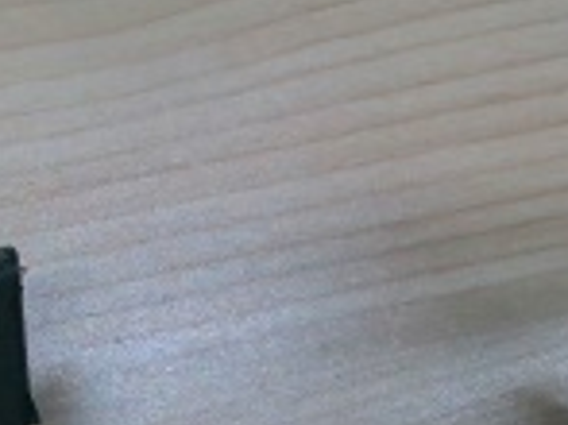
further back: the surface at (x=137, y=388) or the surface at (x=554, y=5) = surface at (x=554, y=5)
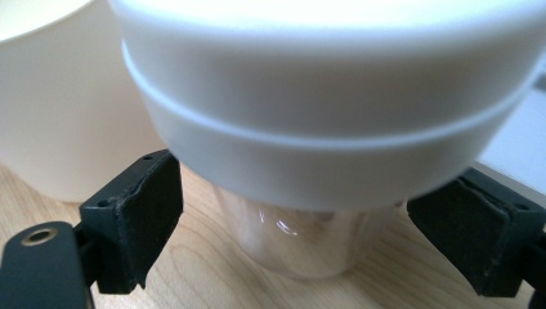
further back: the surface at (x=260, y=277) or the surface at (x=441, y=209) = surface at (x=260, y=277)
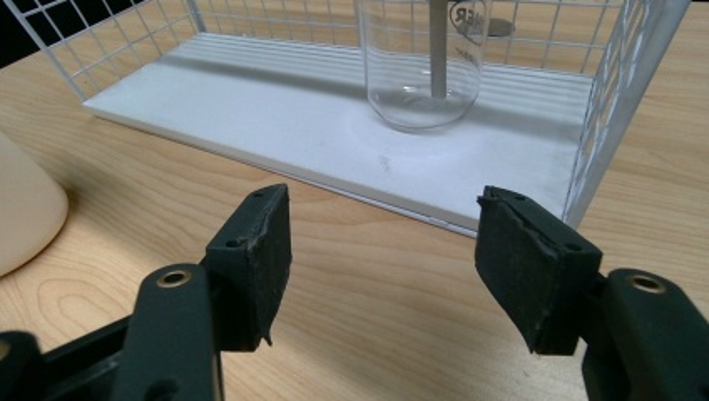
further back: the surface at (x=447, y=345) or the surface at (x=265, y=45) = surface at (x=265, y=45)
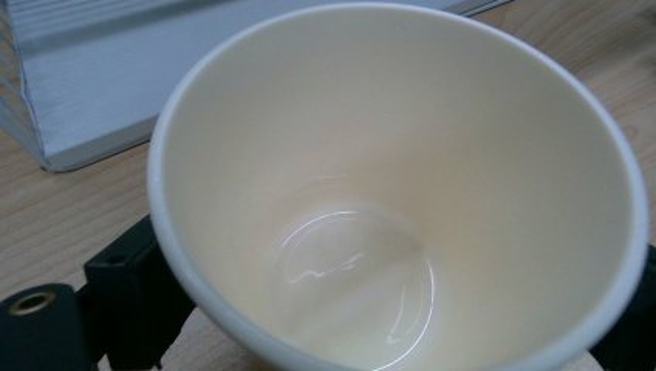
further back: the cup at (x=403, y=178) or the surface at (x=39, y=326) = cup at (x=403, y=178)
